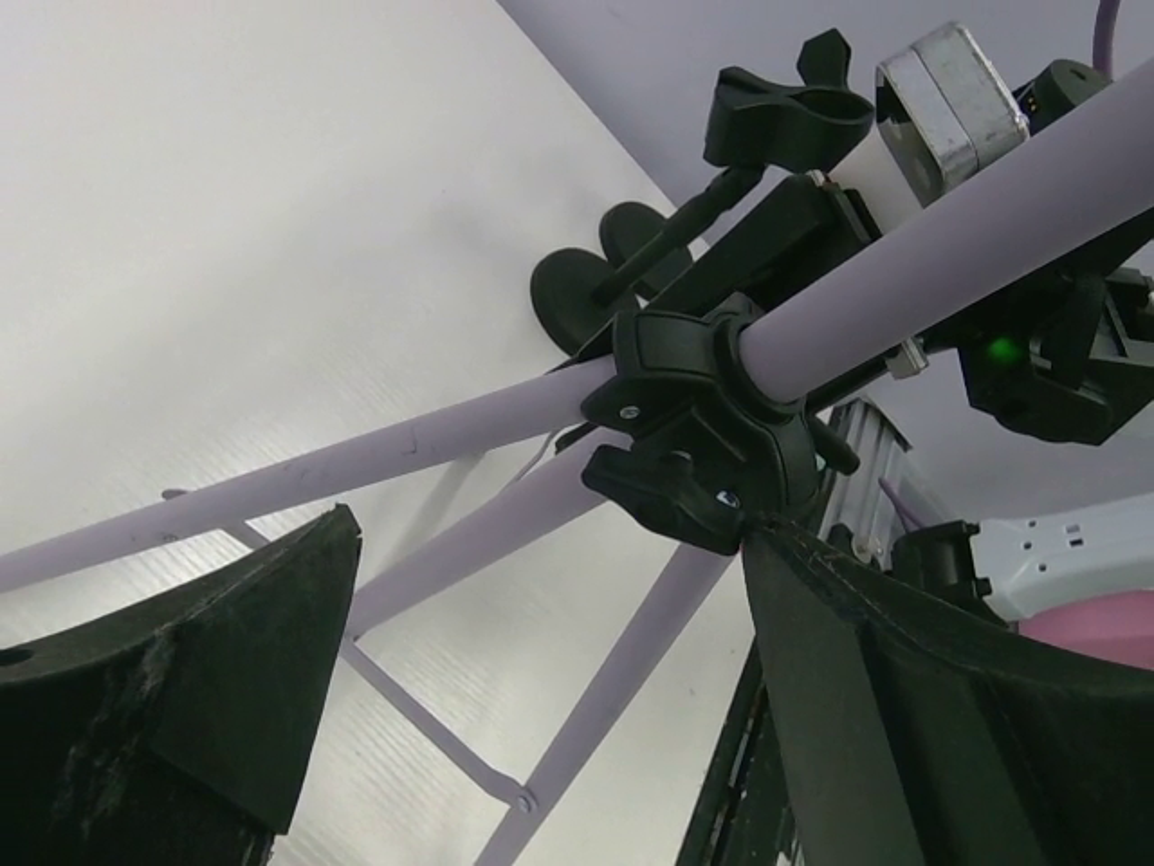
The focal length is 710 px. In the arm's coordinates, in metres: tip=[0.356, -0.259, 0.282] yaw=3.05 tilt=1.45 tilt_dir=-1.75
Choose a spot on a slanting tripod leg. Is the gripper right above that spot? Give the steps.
Slanting tripod leg: pixel (550, 497)
Going straight down, the gripper lands at: (252, 719)
Offset right in the picture ≈ 0.027 m
Offset up in the picture ≈ 0.034 m
Picture right, in the arm's axes = (cos(yaw), sin(yaw)) = (cos(3.05), sin(3.05)) = (-0.996, 0.091)
Picture up, in the arm's axes = (-sin(yaw), cos(yaw)) = (-0.091, -0.996)
Move = offset right · picture right + offset up · picture up = 0.027 · (-0.996, 0.091) + 0.034 · (-0.091, -0.996) = (-0.030, -0.031) m
Goal = tip + move = (0.356, -0.259) + (-0.030, -0.031) = (0.326, -0.290) m
Length of the move = √((-0.030)² + (-0.031)²) = 0.043 m
Lined up (within 0.02 m)? 0.043 ≥ 0.02, so no
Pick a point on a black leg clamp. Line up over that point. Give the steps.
Black leg clamp: pixel (718, 459)
Going straight down, the gripper lands at: (252, 719)
Offset right in the picture ≈ 0.028 m
Offset up in the picture ≈ 0.015 m
Picture right, in the arm's axes = (cos(yaw), sin(yaw)) = (cos(3.05), sin(3.05)) = (-0.996, 0.091)
Picture up, in the arm's axes = (-sin(yaw), cos(yaw)) = (-0.091, -0.996)
Move = offset right · picture right + offset up · picture up = 0.028 · (-0.996, 0.091) + 0.015 · (-0.091, -0.996) = (-0.029, -0.012) m
Goal = tip + move = (0.356, -0.259) + (-0.029, -0.012) = (0.327, -0.271) m
Length of the move = √((-0.029)² + (-0.012)²) = 0.031 m
Lined up before the move (within 0.02 m)? 0.031 ≥ 0.02, so no
